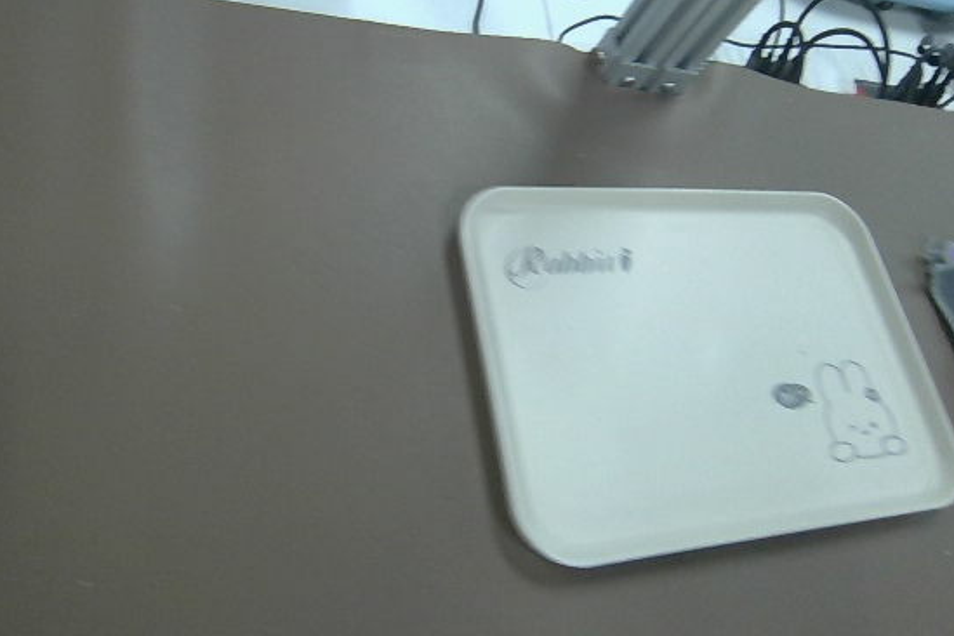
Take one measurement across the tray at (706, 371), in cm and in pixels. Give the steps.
Actual span ~ 22.1 cm
Opposite edges: (683, 190), (742, 540)
Span in pixels = sqrt((742 - 683)**2 + (540 - 190)**2) = 355 px
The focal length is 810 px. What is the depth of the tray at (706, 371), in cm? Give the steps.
Depth = focal length * actual span / span in pixels = 810 * 22.1 / 355 = 50.4 cm
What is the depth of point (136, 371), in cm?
38.0
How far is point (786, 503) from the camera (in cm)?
45.5
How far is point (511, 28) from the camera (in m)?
0.71
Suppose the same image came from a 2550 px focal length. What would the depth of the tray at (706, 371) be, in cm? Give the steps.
Depth = focal length * actual span / span in pixels = 2550 * 22.1 / 355 = 158.7 cm
